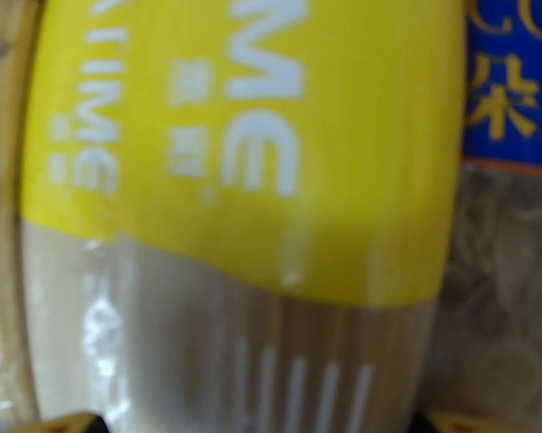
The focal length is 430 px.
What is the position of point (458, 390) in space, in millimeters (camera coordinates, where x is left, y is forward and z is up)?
(-43, 84, -39)

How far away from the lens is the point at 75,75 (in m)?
0.115

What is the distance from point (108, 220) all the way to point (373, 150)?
8.5cm

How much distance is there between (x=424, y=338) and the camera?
0.229 feet

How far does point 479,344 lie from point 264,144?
62 millimetres

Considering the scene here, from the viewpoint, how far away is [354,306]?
63mm

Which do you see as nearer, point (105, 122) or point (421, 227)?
point (421, 227)

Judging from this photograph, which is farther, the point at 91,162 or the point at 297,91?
the point at 91,162

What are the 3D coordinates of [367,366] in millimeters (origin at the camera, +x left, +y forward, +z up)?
(-16, 65, -24)

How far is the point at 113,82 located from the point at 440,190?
9.2 cm

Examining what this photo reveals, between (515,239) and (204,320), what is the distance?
63 millimetres

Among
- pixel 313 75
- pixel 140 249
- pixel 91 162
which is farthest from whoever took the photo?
pixel 91 162

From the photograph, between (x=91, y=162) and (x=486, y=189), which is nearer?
(x=486, y=189)

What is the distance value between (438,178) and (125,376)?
4.20 inches

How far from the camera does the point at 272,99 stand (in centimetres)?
6.2

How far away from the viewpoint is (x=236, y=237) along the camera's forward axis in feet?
0.231

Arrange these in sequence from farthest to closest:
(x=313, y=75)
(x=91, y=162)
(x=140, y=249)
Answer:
(x=91, y=162), (x=140, y=249), (x=313, y=75)

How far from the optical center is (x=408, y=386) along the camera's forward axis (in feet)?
0.232

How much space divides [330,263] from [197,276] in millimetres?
28

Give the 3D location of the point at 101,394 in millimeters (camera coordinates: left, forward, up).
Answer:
(58, 128, -61)

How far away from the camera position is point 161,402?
10.0 cm

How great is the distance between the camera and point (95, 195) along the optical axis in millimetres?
116

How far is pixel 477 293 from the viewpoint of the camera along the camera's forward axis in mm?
78
